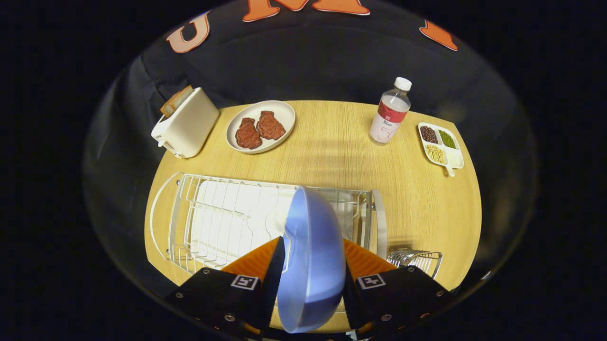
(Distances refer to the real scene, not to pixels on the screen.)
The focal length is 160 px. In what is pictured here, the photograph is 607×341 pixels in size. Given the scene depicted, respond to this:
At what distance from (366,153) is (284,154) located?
7.20 inches

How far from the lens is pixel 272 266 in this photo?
92mm

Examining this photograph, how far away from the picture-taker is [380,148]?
12.82 inches

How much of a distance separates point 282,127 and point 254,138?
0.249 ft

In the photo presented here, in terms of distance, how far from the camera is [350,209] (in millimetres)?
265

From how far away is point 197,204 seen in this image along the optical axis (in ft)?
0.99

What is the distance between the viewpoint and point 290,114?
370 mm

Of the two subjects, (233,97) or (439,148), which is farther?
(233,97)

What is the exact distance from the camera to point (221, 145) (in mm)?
375

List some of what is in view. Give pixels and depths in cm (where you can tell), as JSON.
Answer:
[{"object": "small wire basket", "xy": [416, 259]}, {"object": "white toaster", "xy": [186, 123], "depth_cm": 28.6}, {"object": "round wooden table", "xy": [332, 152], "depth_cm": 33.4}, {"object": "water bottle", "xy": [391, 113]}, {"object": "white wire dish rack", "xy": [223, 217]}, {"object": "light blue plate", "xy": [310, 256], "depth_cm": 8.1}]

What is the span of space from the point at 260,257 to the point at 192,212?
317 millimetres

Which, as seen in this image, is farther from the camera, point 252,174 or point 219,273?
point 252,174

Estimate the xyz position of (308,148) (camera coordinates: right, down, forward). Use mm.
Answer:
(2, -74, 344)

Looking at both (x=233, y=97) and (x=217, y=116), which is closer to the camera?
(x=217, y=116)

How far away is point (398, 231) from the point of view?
24.7cm

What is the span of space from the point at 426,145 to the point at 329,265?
38.8 centimetres

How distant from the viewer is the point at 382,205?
0.17 meters

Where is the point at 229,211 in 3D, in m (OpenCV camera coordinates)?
(-0.164, 0.084, 0.286)
